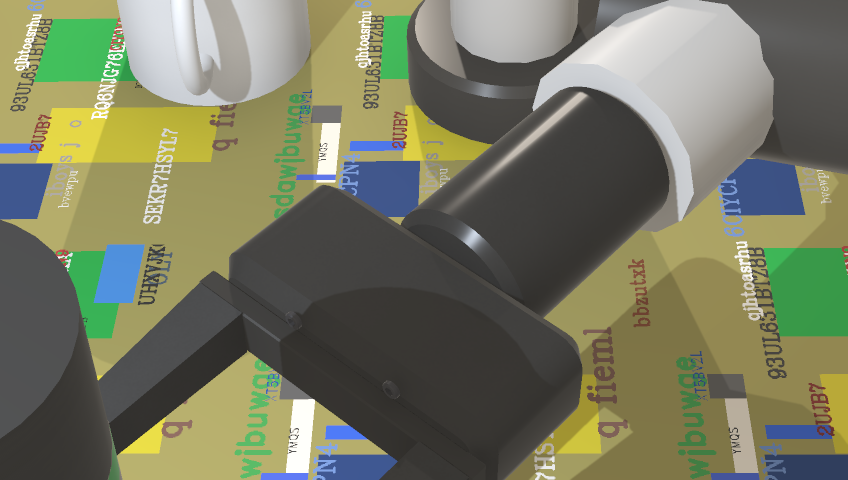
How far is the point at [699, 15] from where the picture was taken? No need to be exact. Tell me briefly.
The camera is 47 cm from the point at [699, 15].
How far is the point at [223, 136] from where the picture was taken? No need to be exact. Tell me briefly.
The camera is 76 cm from the point at [223, 136].
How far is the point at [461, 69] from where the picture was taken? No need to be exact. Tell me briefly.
The camera is 73 cm from the point at [461, 69].
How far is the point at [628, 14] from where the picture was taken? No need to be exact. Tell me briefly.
The camera is 48 cm from the point at [628, 14].
